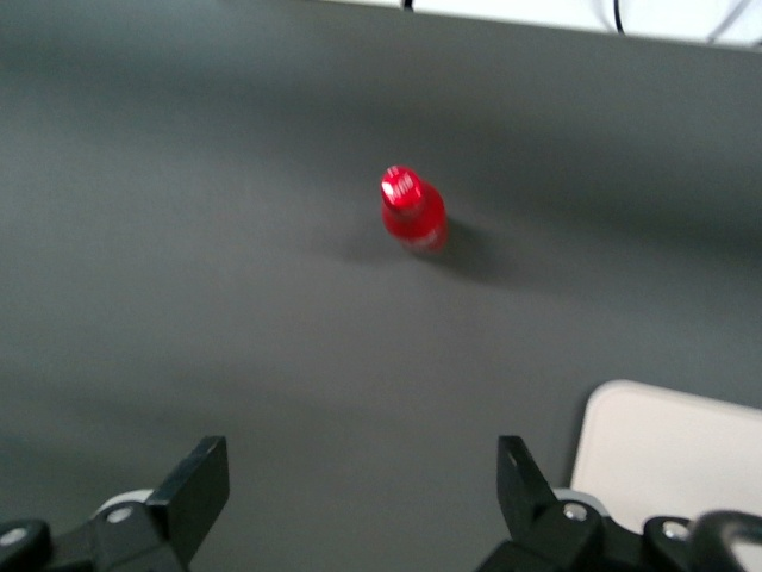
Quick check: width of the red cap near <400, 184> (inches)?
1.1 inches

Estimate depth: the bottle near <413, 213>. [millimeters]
319 millimeters

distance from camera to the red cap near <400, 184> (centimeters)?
30.3 centimeters

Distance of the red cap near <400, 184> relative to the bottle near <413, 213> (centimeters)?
2.6 centimeters

